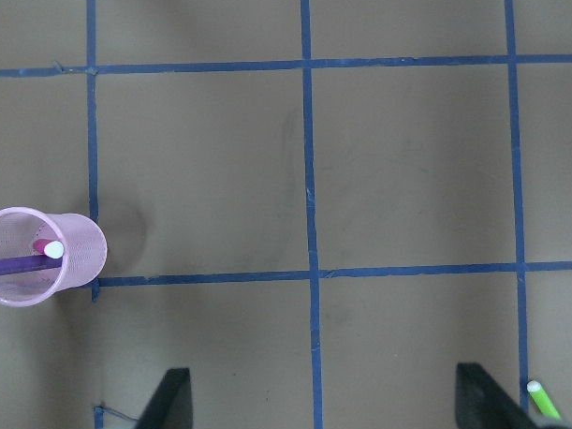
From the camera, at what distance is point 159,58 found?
0.492 metres

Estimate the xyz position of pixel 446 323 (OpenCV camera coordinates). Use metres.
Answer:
(0.182, 0.124, 0.492)

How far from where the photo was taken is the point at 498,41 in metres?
0.497

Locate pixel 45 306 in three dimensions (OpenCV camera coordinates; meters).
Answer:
(-0.269, 0.103, 0.487)

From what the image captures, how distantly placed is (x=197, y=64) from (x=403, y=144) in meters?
0.250

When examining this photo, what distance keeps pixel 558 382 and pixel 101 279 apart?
533 mm

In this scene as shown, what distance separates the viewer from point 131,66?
492 millimetres

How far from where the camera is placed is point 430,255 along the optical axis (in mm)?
493

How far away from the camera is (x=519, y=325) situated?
493 mm

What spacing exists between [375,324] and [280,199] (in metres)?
0.178

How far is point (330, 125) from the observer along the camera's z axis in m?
0.493

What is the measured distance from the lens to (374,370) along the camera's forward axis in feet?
1.610

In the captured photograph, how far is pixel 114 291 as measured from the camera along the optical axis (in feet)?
1.602

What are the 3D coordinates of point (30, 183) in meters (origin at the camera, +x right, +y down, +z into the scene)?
(-0.286, -0.035, 0.488)

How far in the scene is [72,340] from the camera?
487mm

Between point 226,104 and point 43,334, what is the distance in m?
0.330

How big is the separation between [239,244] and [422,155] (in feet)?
0.758

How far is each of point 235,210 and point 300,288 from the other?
0.379 ft
